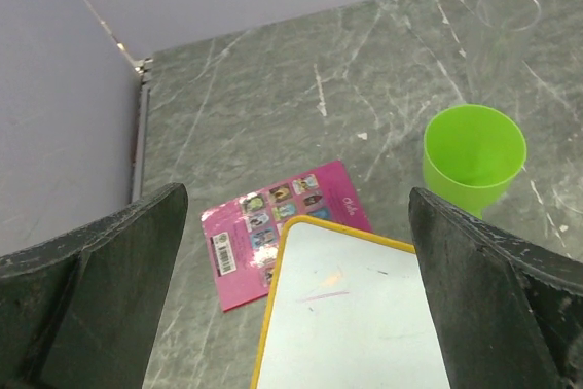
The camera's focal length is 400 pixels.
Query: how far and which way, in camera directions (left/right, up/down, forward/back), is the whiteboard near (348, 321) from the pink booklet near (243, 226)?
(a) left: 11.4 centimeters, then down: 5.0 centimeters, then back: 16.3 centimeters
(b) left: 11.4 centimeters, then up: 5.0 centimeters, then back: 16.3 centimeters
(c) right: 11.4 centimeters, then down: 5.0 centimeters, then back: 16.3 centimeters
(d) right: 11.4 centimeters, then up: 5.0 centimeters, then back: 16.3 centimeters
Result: (c) right: 11.4 centimeters, then down: 5.0 centimeters, then back: 16.3 centimeters
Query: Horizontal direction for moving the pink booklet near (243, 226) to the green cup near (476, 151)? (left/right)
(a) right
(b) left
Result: (a) right
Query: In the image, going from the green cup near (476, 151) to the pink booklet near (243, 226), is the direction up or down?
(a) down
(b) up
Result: (a) down
